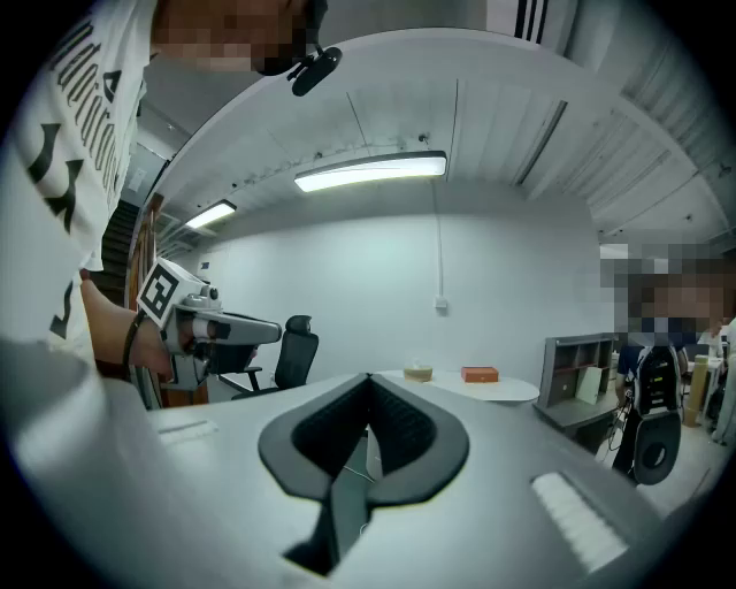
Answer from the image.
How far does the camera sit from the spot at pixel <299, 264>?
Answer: around 1.88 metres
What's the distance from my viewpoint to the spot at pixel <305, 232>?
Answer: around 1.92 metres
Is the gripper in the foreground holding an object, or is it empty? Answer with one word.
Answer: Empty
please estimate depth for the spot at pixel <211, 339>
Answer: around 0.15 metres
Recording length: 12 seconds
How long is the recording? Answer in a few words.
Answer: 12 seconds
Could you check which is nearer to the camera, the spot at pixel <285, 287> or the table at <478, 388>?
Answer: the table at <478, 388>
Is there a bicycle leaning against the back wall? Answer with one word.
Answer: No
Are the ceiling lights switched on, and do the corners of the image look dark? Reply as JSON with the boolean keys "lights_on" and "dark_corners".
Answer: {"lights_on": true, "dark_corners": true}
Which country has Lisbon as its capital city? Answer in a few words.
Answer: Portugal
